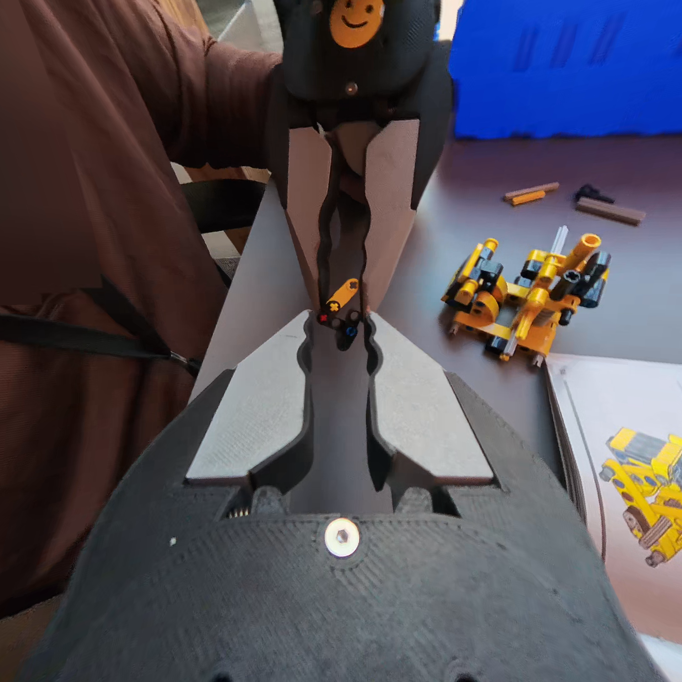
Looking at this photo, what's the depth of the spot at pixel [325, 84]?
0.141 meters

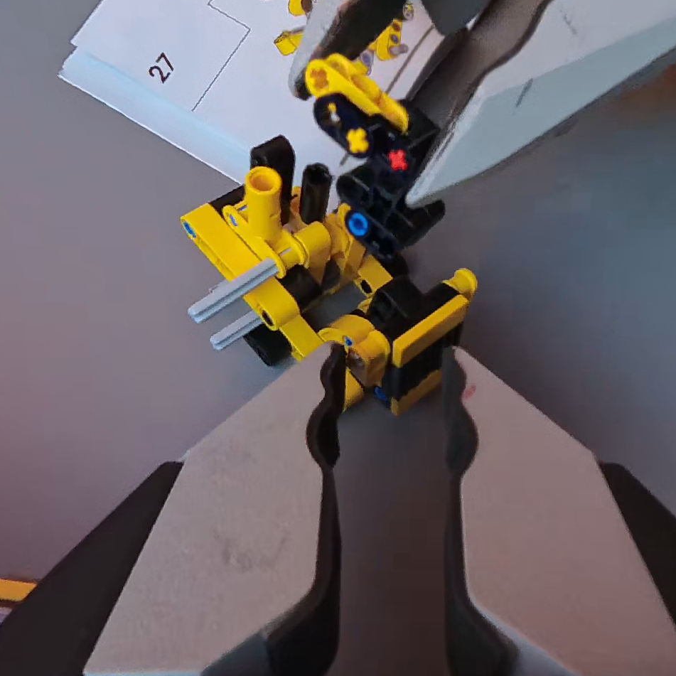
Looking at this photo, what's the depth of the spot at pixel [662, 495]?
0.172 meters

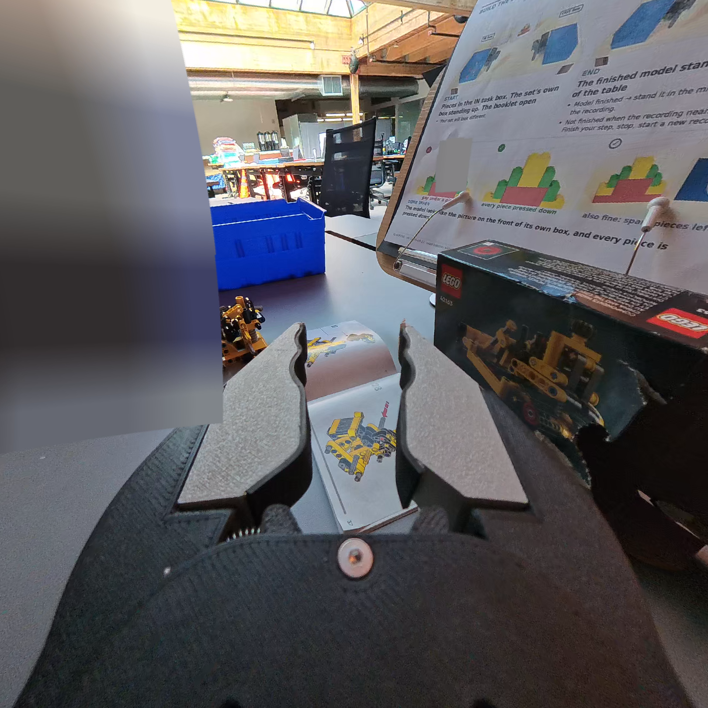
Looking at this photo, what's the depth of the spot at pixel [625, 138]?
0.204 meters

